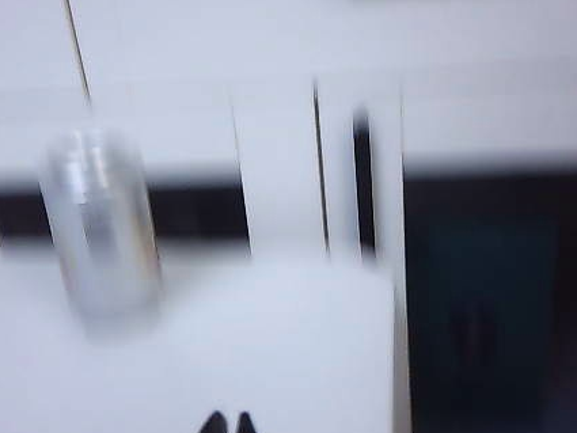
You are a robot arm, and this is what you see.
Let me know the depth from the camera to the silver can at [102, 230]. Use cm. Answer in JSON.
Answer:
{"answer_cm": 39.5}
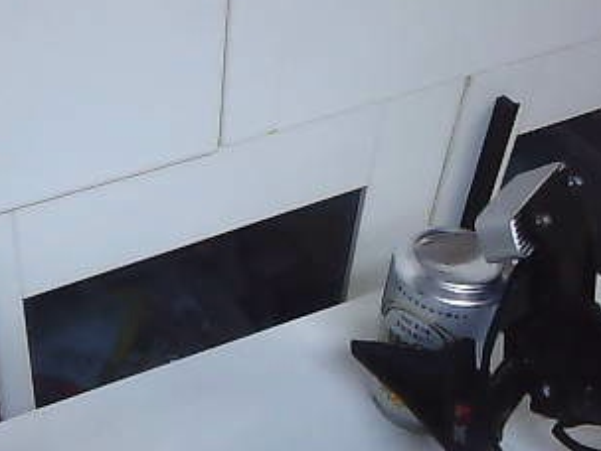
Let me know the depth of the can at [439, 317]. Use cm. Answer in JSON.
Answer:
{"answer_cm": 47.7}
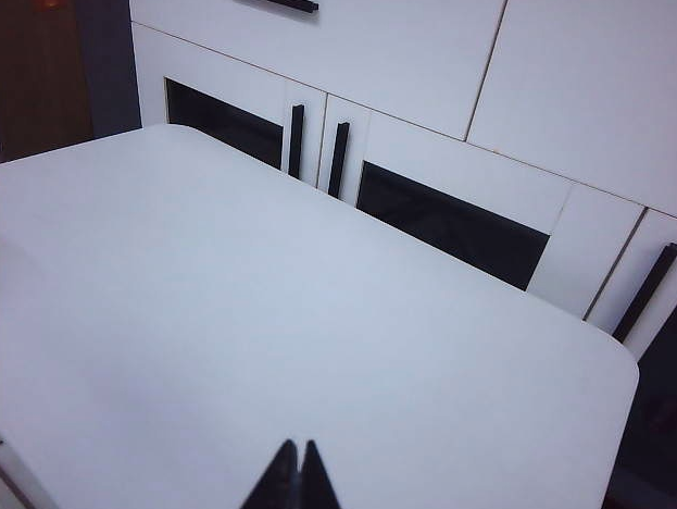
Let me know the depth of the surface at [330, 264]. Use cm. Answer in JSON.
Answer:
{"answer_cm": 54.3}
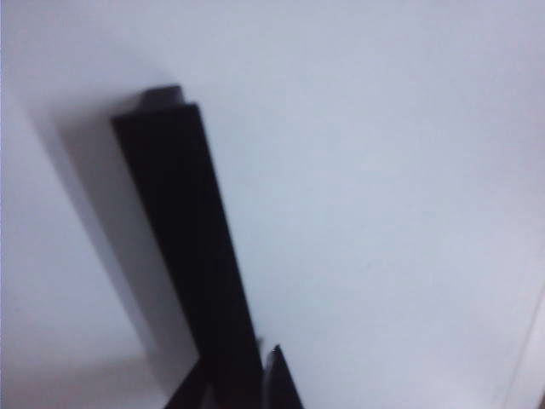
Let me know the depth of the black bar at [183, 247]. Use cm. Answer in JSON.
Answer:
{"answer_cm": 8.2}
